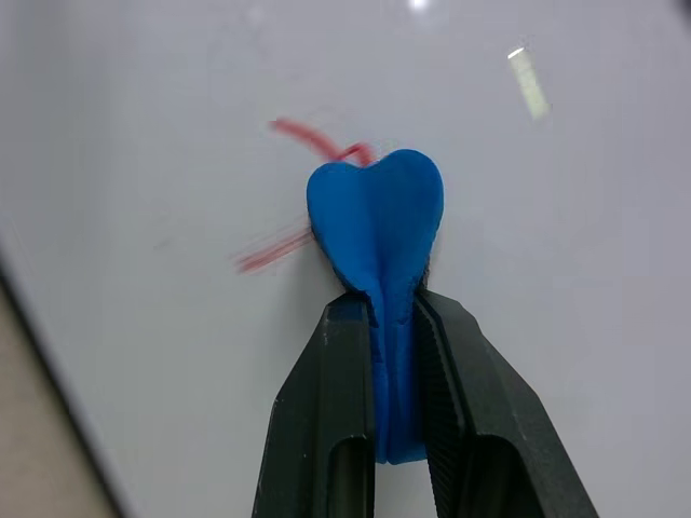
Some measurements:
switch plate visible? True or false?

false

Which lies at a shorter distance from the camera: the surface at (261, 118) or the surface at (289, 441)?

surface at (289, 441)

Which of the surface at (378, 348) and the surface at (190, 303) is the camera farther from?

surface at (190, 303)

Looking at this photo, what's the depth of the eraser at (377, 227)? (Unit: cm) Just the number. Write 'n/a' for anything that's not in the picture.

10.1

